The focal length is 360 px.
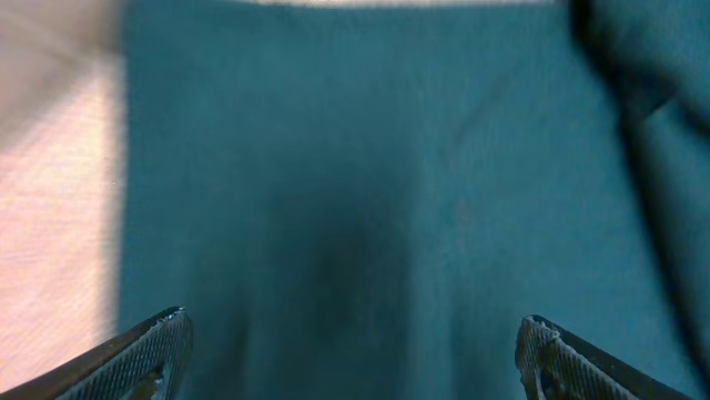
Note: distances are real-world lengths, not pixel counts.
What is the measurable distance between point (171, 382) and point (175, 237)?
0.103m

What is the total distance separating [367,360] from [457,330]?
4.5 centimetres

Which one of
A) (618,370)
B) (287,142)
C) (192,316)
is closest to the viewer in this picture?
(618,370)

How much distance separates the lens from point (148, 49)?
7.45 inches

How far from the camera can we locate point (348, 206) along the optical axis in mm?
185

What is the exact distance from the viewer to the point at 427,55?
0.653ft

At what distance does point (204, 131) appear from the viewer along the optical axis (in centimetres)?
18.7

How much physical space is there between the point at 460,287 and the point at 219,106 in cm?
15.6

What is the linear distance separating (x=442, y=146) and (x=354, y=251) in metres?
0.075

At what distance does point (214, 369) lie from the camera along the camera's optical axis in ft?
0.532

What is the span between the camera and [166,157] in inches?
7.20

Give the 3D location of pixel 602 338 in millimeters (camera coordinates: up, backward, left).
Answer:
(-65, -169, -117)

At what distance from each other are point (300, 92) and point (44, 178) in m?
0.138

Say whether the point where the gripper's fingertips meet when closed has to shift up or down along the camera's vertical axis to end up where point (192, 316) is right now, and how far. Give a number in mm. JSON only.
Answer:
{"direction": "down", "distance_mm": 21}

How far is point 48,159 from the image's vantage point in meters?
0.184

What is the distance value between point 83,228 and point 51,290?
0.108ft

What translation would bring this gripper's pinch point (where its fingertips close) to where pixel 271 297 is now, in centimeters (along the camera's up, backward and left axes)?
(-1.2, -7.6, 4.0)

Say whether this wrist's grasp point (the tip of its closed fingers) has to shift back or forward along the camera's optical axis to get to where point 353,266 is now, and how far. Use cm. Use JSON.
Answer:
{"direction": "forward", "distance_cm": 8.2}

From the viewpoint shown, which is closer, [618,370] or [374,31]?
[618,370]

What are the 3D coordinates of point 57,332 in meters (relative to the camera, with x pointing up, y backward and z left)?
(-0.063, -0.171, 0.144)

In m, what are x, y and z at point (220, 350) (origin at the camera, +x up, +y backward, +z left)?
(-0.069, -0.164, 0.063)

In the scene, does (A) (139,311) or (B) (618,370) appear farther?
(A) (139,311)

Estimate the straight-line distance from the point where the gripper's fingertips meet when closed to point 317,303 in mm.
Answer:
79

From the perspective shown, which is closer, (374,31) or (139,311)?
(139,311)

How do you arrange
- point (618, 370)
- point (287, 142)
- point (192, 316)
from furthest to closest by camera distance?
point (287, 142) → point (192, 316) → point (618, 370)

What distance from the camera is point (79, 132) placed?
185 mm

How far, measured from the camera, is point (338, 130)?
194 mm
